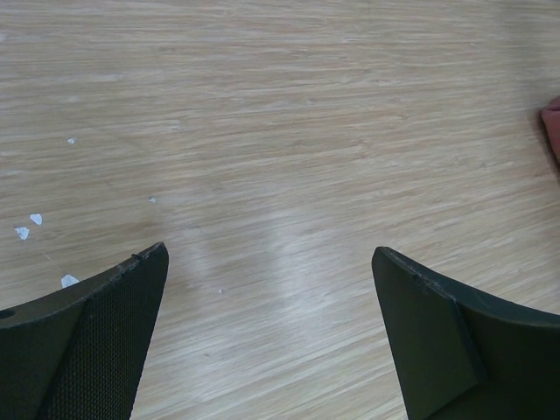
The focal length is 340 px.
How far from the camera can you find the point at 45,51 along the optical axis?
0.211 metres

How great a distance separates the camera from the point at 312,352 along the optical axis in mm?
255

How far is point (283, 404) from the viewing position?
24.3 cm

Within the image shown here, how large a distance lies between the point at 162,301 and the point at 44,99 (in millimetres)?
145

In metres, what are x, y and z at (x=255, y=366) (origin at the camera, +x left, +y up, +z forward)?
(0.017, -0.108, 0.239)

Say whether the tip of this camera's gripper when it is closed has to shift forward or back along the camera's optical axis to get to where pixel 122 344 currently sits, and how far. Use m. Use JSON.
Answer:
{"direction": "back", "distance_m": 0.044}

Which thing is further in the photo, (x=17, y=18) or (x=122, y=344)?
(x=17, y=18)

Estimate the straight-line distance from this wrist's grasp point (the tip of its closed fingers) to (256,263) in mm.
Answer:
100

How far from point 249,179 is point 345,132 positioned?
9.3cm

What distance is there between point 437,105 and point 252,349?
0.274 m

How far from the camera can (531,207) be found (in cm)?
35.9

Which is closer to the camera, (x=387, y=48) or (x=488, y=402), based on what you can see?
(x=488, y=402)

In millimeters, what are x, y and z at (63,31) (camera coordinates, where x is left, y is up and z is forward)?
(138, 115, 216)

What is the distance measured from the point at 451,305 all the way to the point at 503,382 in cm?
2.1

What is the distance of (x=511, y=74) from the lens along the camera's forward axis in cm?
36.9

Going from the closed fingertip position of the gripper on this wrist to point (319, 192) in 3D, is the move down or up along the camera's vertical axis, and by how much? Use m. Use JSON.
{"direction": "up", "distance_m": 0.034}

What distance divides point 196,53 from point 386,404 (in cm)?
30.6

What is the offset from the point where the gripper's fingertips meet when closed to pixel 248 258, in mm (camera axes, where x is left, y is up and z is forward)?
(20, -15, 95)

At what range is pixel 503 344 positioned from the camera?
0.067 m

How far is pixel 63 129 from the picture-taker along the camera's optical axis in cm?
21.1

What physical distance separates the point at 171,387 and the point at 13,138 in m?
0.180

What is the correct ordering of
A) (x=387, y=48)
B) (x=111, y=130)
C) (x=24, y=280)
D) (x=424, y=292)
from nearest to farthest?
(x=424, y=292) < (x=24, y=280) < (x=111, y=130) < (x=387, y=48)

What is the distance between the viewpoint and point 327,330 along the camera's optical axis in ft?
0.856

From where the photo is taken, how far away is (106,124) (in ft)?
0.720

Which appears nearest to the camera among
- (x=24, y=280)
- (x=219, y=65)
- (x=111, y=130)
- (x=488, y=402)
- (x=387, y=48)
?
(x=488, y=402)

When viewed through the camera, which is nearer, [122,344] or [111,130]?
[122,344]

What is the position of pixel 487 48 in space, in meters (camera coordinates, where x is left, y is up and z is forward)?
(-0.219, 0.173, 0.359)
